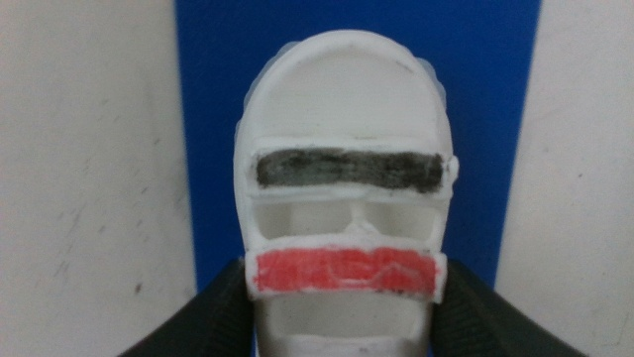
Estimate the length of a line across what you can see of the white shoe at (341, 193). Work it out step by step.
Actual size ≈ 5.0 cm
Opposite edges: (236, 193), (451, 193)
Size in the image = 451 - 236 = 215 px
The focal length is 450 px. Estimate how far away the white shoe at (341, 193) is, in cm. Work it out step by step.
Distance = focal length · actual size / size in the image = 450 · 5.0 / 215 = 10.5 cm
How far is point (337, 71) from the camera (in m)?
0.100
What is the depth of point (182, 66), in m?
0.122
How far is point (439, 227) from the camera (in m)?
0.105
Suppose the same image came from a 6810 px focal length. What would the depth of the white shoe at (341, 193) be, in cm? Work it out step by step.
Distance = focal length · actual size / size in the image = 6810 · 5.0 / 215 = 158.4 cm
